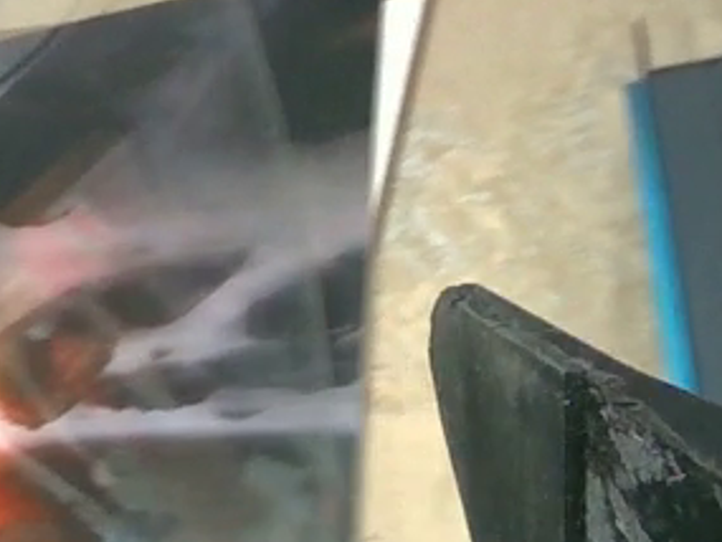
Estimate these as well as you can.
The point at (160, 497) and the point at (302, 21): which of them is farther from the lens?
Answer: The point at (302, 21)
whether the point at (16, 59) is farther from the viewer than the point at (269, 391)
Answer: Yep
Roughly how far is the point at (462, 279) from the point at (16, 59) in the actual scene in millimeters?
Answer: 227 mm
Tell me how far into the scene the point at (616, 530) sits, measured from the camera. (in millimeters)
Answer: 105 mm
